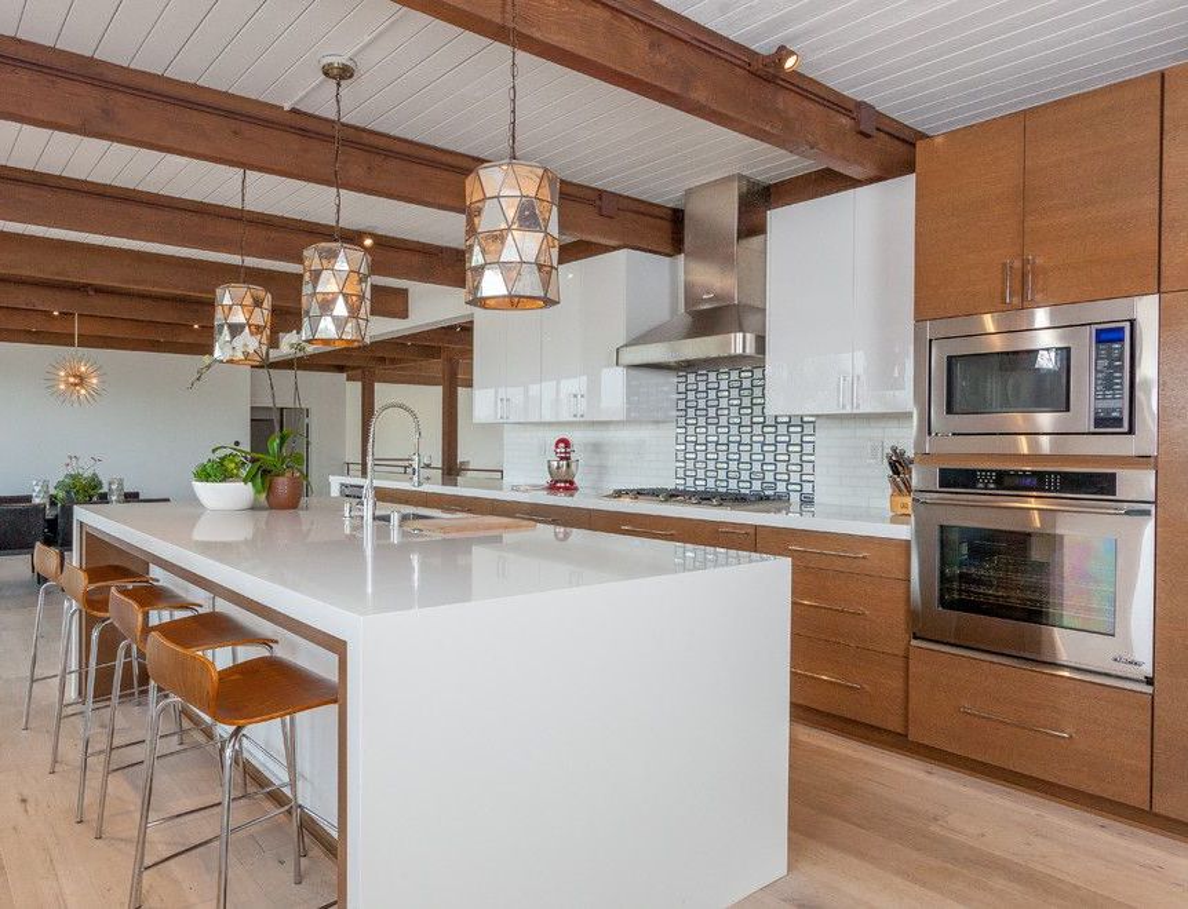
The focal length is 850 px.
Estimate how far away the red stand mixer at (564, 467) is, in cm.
547.7
